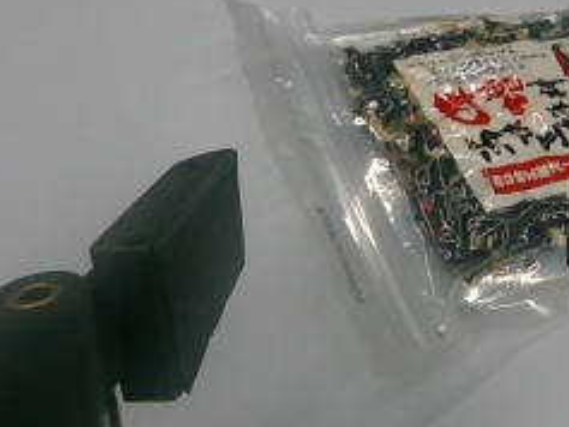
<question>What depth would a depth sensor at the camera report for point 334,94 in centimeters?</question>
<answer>It's about 25.7 cm away.</answer>
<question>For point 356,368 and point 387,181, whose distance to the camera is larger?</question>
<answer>Point 387,181 is the farther one.</answer>
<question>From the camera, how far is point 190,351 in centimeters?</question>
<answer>8.4 cm from the camera.</answer>
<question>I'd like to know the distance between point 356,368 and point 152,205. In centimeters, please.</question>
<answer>Best guess: 11.0 cm.</answer>
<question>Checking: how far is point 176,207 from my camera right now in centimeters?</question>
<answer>I'd estimate 8.5 cm.</answer>
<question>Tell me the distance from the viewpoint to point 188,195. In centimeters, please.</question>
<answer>8.9 cm from the camera.</answer>
